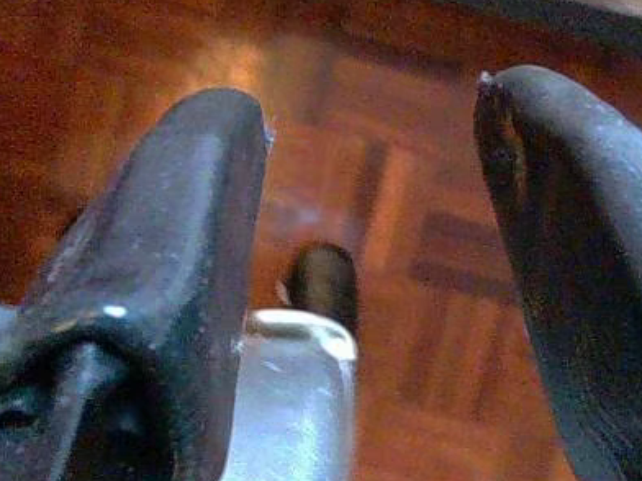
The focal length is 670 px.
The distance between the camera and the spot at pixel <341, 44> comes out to sixty-five centimetres.
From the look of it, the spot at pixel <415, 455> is seventy centimetres from the camera.
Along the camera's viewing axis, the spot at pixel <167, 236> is six centimetres out.
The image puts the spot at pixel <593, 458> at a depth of seven centimetres.
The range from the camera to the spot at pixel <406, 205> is sixty-seven centimetres.
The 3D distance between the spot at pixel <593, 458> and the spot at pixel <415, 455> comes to sixty-seven centimetres.
